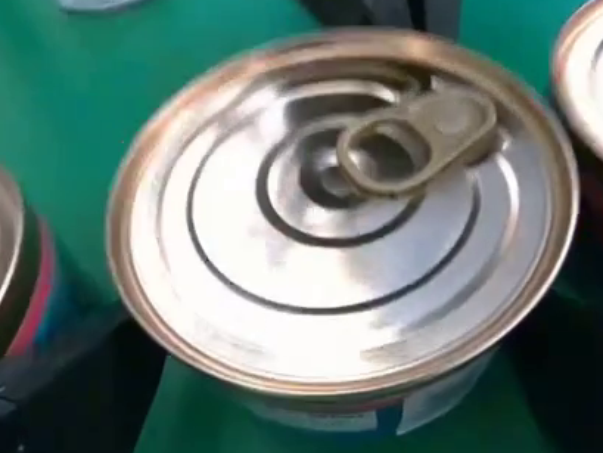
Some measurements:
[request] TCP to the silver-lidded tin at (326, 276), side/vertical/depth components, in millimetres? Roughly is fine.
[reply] Left by 5 millimetres, up by 19 millimetres and back by 23 millimetres
